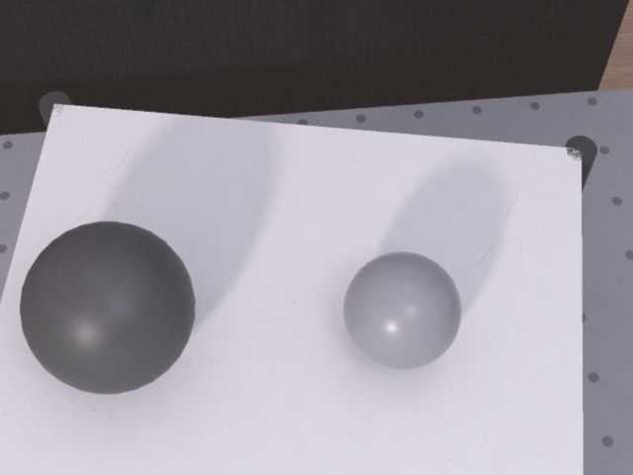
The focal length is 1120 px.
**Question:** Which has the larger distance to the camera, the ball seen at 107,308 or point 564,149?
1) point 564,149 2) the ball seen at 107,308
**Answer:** 1) point 564,149

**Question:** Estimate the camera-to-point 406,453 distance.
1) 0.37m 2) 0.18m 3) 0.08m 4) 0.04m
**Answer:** 1) 0.37m

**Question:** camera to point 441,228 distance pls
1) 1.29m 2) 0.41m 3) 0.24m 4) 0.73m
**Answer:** 2) 0.41m

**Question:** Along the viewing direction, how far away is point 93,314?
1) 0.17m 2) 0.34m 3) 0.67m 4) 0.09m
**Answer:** 2) 0.34m

